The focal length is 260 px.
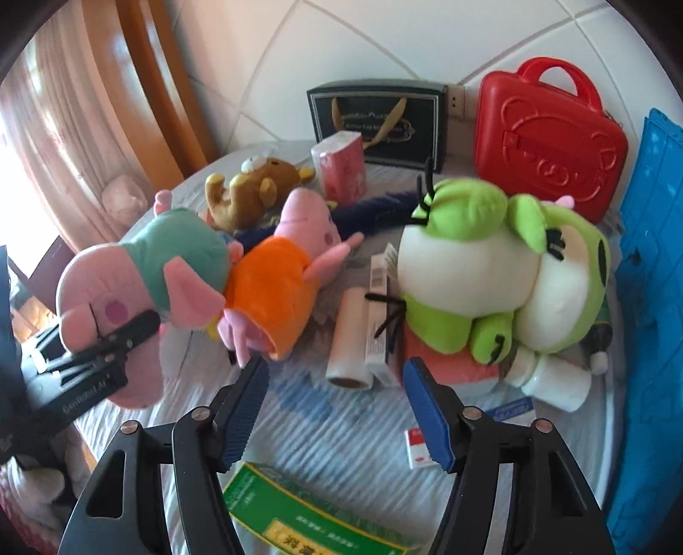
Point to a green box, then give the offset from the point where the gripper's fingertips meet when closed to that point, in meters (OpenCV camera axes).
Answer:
(299, 517), offset (-0.029, 0.137, 0.017)

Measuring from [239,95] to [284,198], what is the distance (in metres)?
0.531

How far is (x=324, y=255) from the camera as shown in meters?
0.257

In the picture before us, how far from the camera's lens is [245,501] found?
15.6cm

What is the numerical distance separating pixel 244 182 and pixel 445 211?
28.2 centimetres

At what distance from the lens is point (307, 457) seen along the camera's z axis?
22.1cm

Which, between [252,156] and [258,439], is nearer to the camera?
[258,439]

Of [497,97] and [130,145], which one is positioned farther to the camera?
[130,145]

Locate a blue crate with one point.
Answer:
(649, 256)

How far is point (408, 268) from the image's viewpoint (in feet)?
0.609

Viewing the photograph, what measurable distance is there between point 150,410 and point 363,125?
1.968 ft

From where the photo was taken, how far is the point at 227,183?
58.7 cm

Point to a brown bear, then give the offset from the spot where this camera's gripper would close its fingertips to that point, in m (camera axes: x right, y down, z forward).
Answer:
(256, 188), offset (-0.115, -0.186, 0.220)

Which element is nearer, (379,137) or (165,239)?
(165,239)

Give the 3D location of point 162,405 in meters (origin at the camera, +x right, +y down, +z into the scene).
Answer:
(-0.224, 0.148, 0.265)

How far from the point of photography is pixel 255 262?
0.736 ft

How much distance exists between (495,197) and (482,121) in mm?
335

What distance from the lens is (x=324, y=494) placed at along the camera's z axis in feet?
0.640

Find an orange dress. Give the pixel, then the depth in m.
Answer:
[273, 295], 0.217 m

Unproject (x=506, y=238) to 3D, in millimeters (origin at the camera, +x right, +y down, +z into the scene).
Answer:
(114, -36, 148)

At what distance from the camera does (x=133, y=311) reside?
0.143 m
